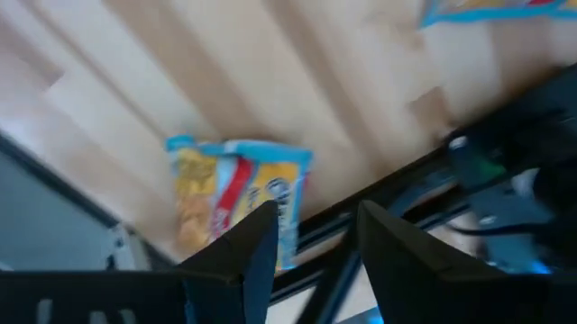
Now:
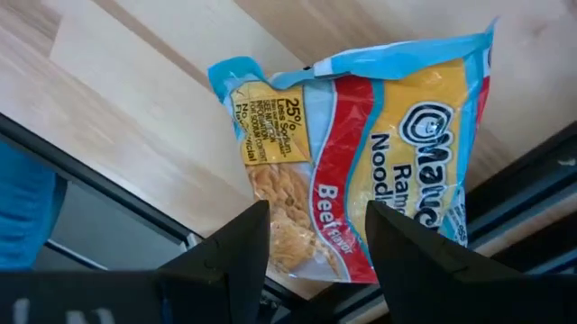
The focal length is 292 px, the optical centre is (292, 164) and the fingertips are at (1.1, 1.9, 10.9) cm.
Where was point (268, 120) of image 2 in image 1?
[196, 171]
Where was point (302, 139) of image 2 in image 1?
[213, 183]
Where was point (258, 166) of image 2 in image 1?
[184, 193]
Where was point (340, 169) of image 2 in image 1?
[230, 202]
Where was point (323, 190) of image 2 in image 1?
[219, 211]
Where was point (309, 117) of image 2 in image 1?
[218, 173]
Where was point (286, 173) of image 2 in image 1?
[200, 199]
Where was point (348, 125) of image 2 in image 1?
[238, 180]
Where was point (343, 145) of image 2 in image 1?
[234, 190]
